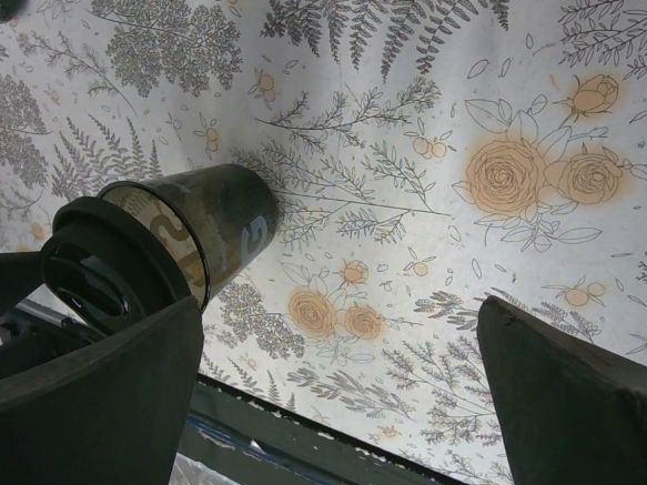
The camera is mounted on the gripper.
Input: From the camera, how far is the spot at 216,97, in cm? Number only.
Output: 32.3
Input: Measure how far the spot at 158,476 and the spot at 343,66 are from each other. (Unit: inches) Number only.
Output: 8.9
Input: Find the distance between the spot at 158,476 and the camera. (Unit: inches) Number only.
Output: 4.5
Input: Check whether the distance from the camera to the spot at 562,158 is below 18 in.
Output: Yes.
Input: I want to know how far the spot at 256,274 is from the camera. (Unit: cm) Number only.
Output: 36.9
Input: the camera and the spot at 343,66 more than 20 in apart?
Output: No.
